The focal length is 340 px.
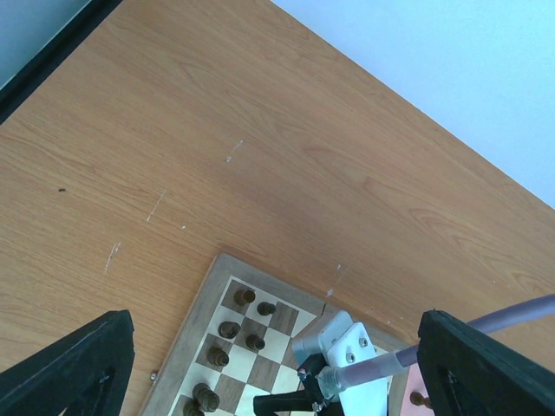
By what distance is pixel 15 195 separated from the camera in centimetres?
34.0

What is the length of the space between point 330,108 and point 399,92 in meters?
0.17

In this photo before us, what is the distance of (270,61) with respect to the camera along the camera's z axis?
20.17 inches

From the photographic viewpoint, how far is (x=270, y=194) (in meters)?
0.45

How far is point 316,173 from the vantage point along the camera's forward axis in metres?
0.49

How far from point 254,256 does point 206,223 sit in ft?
0.23

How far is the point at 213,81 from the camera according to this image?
1.526 ft

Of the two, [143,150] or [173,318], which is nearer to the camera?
[173,318]

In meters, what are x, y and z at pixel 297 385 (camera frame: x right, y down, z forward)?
(0.025, 0.194, 0.373)

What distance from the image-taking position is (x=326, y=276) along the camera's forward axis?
0.45 meters

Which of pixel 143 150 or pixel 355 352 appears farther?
pixel 143 150

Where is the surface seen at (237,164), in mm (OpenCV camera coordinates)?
(-48, -60, 445)

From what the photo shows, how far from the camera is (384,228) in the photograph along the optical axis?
51.0cm

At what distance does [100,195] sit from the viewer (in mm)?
371

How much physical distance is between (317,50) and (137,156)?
345 mm

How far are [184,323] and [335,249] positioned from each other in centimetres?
22.2

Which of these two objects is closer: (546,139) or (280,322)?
(280,322)

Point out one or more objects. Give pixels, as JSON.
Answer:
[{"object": "purple cable", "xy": [486, 322]}]
